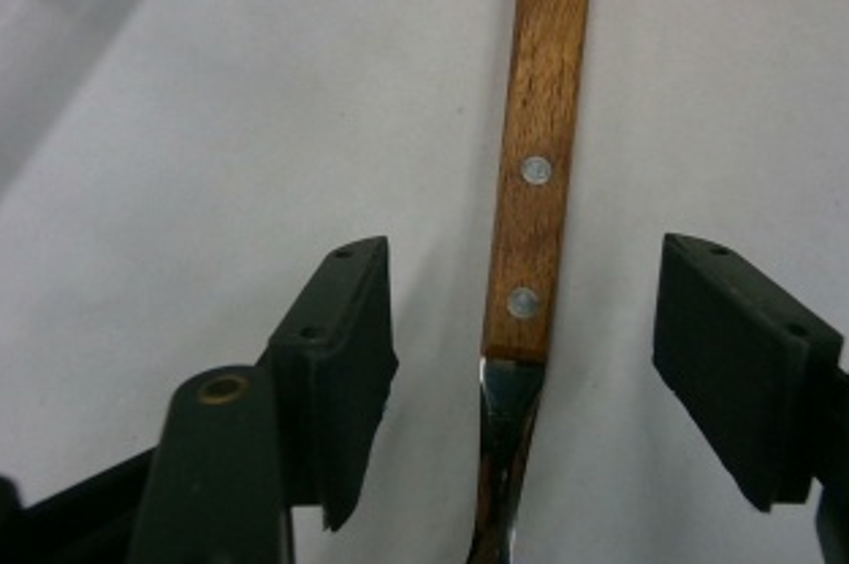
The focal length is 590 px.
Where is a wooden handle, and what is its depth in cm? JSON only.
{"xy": [546, 150], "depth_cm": 11.9}
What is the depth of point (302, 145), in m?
0.13
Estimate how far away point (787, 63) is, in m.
0.14
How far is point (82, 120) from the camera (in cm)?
12.7
